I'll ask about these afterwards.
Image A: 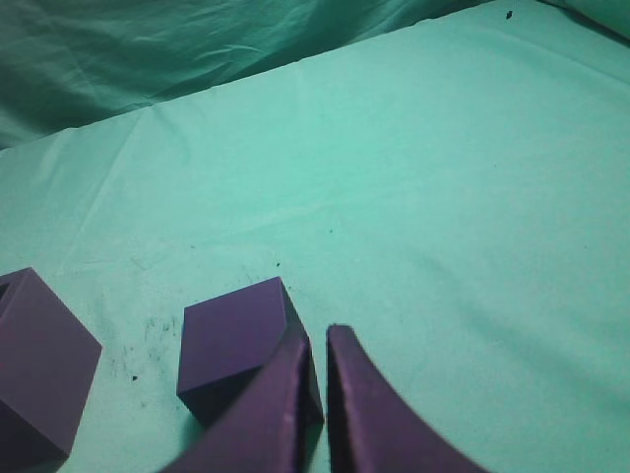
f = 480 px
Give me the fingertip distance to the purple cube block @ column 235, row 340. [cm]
11.2 centimetres

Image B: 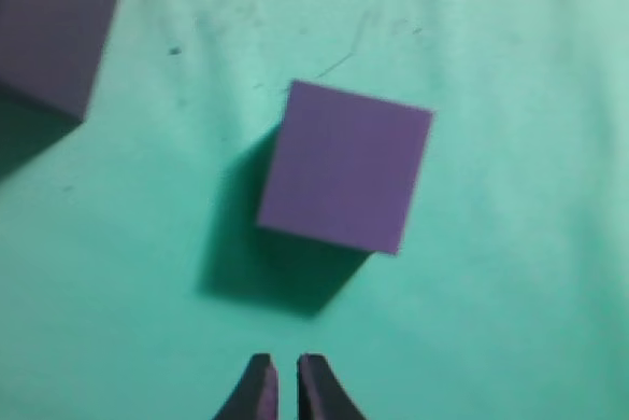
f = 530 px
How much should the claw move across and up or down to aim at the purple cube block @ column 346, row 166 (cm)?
right 2.5 centimetres, then up 1.8 centimetres

